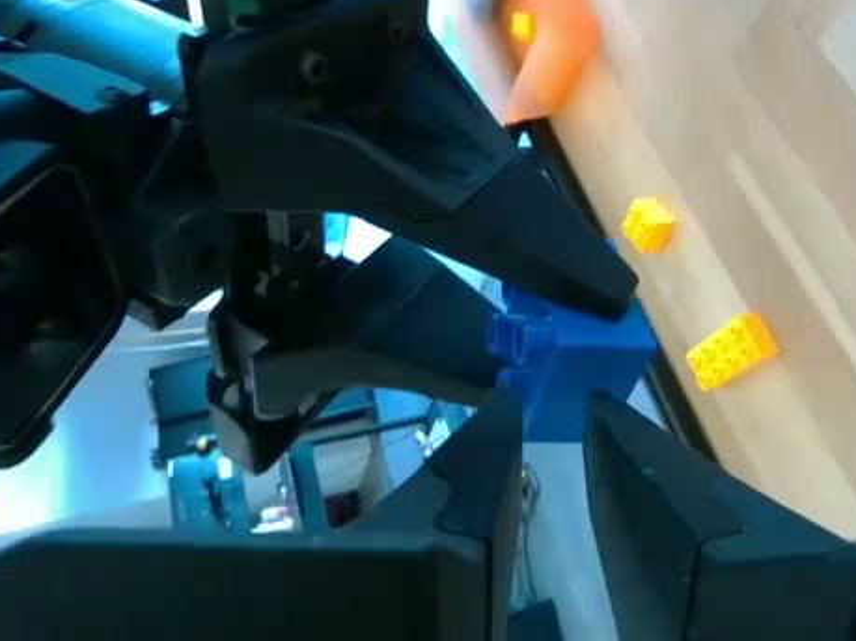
To wedge a folded napkin into the gap between the blue block @ x=573, y=353 and the small yellow block @ x=739, y=345, which side of the blue block @ x=573, y=353 should it go against, from the camera's view: left or right? -> right
Would it be a mistake to describe the small yellow block @ x=739, y=345 as being to the right of the blue block @ x=573, y=353 in this photo? -> no
